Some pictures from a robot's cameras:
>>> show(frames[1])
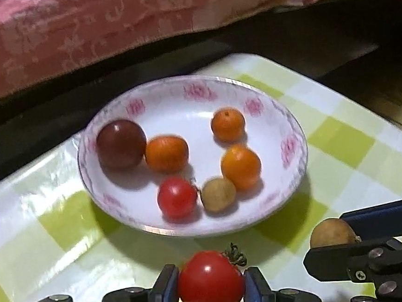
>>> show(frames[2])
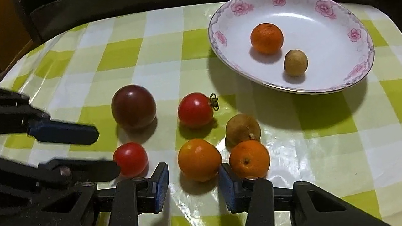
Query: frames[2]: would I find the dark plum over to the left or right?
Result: left
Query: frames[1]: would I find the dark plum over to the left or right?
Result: left
